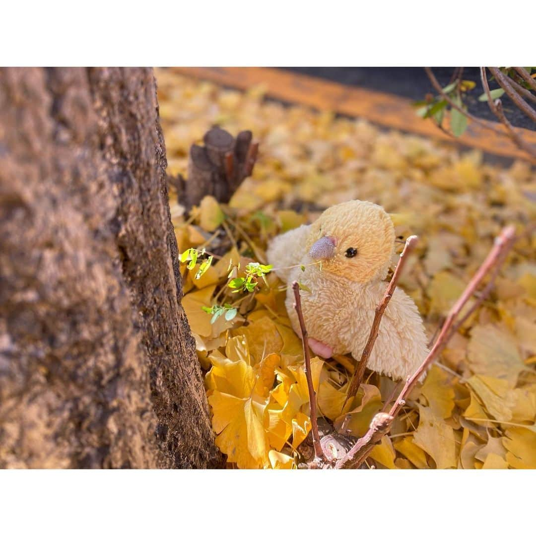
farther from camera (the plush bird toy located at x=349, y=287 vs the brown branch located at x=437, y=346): plush bird toy
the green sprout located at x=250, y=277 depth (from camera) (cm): 50
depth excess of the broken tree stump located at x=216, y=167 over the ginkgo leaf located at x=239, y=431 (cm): 22
